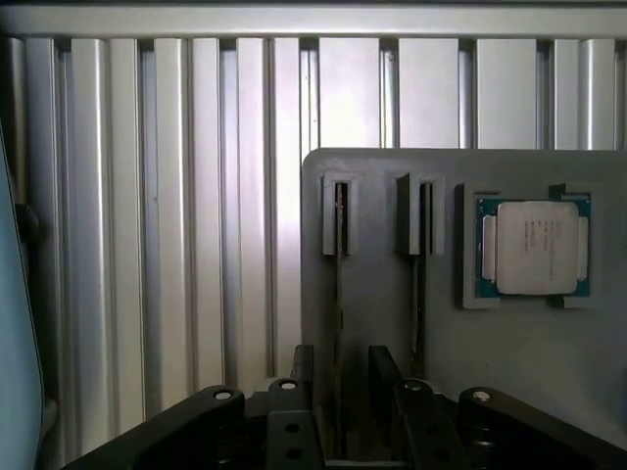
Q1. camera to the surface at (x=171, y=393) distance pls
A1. The depth is 19.0 cm.

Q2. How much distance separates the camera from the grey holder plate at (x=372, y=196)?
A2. 18.5 cm, roughly.

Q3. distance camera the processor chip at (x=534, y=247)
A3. Approximately 17.3 cm.

